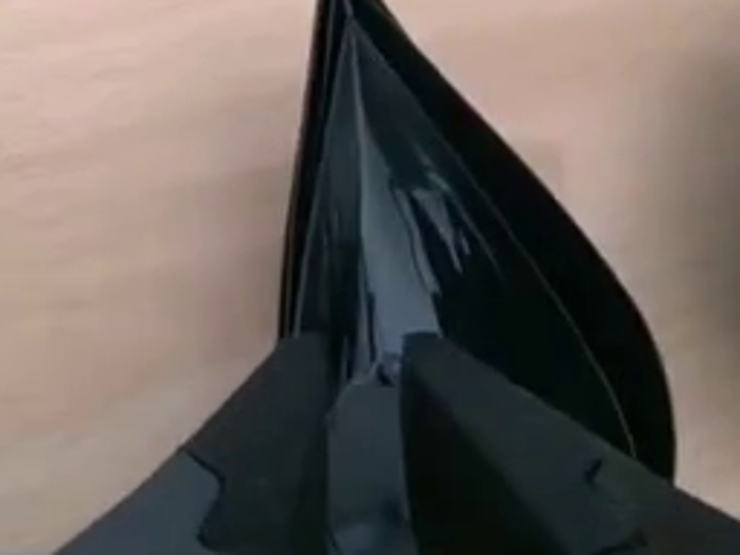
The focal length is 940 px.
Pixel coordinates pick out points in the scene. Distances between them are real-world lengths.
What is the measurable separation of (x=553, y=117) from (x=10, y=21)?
0.099 metres

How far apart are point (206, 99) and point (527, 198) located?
0.057 meters

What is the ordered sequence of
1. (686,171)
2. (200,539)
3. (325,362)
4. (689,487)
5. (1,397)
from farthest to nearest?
(686,171), (689,487), (1,397), (325,362), (200,539)

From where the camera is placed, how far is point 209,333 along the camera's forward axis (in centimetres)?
14.4

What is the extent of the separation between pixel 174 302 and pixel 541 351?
56 millimetres

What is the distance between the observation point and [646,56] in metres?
0.188

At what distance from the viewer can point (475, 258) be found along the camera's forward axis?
141 millimetres

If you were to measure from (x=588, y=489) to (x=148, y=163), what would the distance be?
0.102m

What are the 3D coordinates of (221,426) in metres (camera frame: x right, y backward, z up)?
(-0.013, -0.080, -0.013)

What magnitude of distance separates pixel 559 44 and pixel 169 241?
8.7cm

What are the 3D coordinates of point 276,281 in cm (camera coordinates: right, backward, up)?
(-1.5, -15.0, -0.1)

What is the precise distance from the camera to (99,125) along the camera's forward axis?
0.151 m

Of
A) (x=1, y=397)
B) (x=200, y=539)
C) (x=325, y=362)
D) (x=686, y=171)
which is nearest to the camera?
(x=200, y=539)

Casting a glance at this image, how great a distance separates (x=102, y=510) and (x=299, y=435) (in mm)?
64

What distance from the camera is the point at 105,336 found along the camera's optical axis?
13.9 cm

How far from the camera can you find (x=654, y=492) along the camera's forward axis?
0.229 ft

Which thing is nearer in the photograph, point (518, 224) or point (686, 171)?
point (518, 224)

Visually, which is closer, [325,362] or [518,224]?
[325,362]

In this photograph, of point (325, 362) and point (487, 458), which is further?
point (325, 362)

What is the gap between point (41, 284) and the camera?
139 millimetres

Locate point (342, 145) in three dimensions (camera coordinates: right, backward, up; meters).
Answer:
(-0.004, -0.138, 0.020)

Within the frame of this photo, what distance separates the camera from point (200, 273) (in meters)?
0.147

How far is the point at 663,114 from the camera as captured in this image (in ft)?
0.604
